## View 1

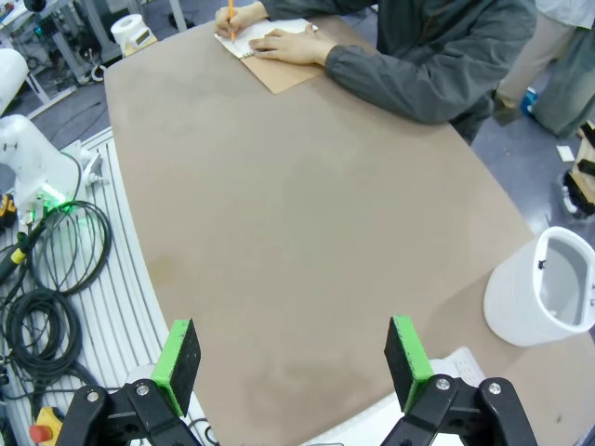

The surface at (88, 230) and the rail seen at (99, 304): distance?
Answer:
About 183 millimeters, straight-line.
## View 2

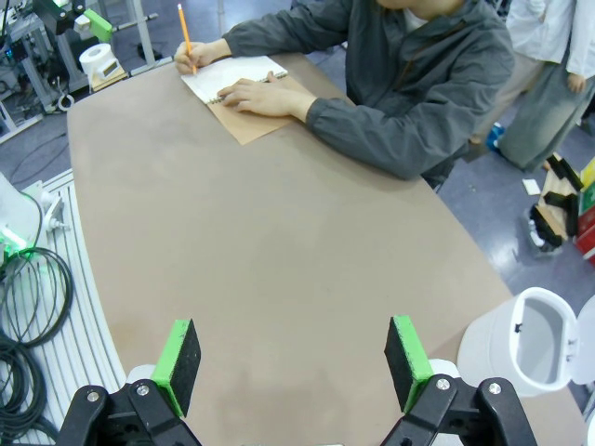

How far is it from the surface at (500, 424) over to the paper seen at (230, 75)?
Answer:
About 788 millimeters apart.
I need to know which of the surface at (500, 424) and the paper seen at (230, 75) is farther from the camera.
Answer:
It's the paper seen at (230, 75).
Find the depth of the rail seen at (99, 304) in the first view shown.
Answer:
I'd say 604 millimeters.
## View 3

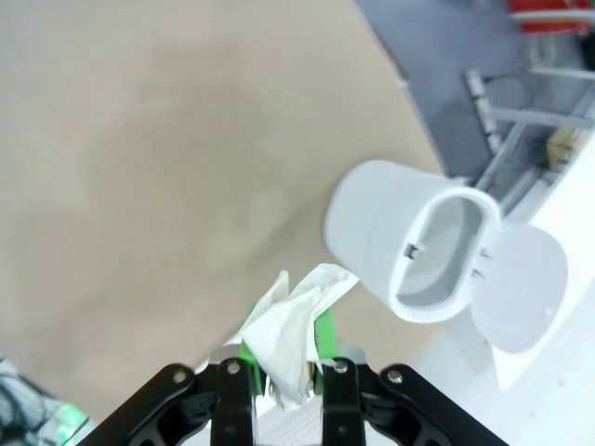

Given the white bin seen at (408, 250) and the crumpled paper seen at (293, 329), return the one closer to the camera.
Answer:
The crumpled paper is closer to the camera.
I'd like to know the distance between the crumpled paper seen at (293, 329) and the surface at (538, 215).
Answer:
They're about 667 millimeters apart.
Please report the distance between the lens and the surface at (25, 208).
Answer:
I'd say 259 millimeters.
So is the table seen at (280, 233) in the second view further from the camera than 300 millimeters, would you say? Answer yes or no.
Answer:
Yes
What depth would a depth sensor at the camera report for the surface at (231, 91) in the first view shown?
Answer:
Maybe 625 millimeters.
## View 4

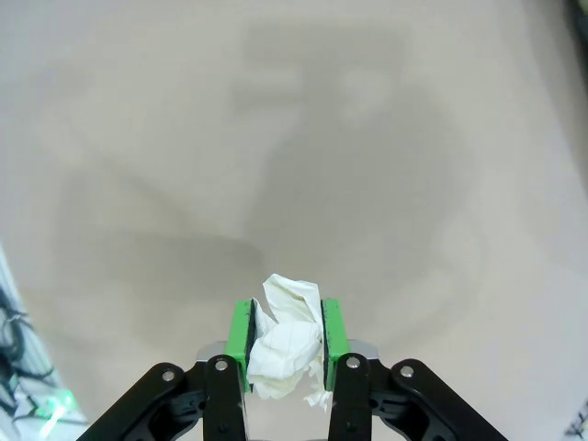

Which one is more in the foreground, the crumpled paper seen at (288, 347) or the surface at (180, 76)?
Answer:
Should be the crumpled paper seen at (288, 347).
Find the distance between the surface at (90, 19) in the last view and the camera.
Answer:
It's about 136 millimeters away.
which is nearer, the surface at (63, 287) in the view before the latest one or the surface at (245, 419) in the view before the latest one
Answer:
The surface at (245, 419) in the view before the latest one is nearer the lens.
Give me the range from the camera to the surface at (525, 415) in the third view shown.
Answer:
That's 976 millimeters.
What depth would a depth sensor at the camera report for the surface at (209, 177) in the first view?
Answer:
Around 545 millimeters.
